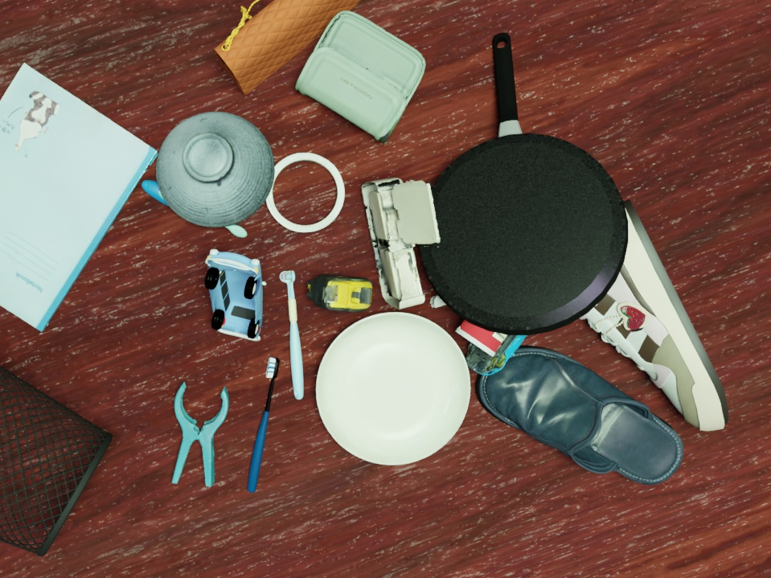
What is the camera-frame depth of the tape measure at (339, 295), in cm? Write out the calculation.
Edge pixels: (307, 290), (372, 296)
Physical span parallel to the image plane: about 7.5 cm
Span in the image = sqrt((372 - 307)^2 + (296 - 290)^2) = 65 px
Focal length: about 740 px
Depth = focal length * physical span / span in the image = 740 * 7.5 / 65 = 85.4 cm
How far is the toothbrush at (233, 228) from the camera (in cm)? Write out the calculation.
Edge pixels: (141, 183), (245, 237)
Physical span parallel to the image plane: about 13.7 cm
Span in the image = sqrt((245 - 141)^2 + (237 - 183)^2) = 117 px
Depth = focal length * physical span / span in the image = 740 * 13.7 / 117 = 86.6 cm
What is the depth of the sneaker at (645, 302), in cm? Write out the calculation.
Edge pixels: (625, 207), (727, 411)
Physical span parallel to the image plane: about 26.8 cm
Span in the image = sqrt((727 - 625)^2 + (411 - 207)^2) = 228 px
Depth = focal length * physical span / span in the image = 740 * 26.8 / 228 = 87.0 cm
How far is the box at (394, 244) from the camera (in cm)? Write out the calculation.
Edge pixels: (392, 178), (416, 306)
Physical span parallel to the image plane: about 14.0 cm
Span in the image = sqrt((416 - 392)^2 + (306 - 178)^2) = 130 px
Depth = focal length * physical span / span in the image = 740 * 14.0 / 130 = 79.7 cm
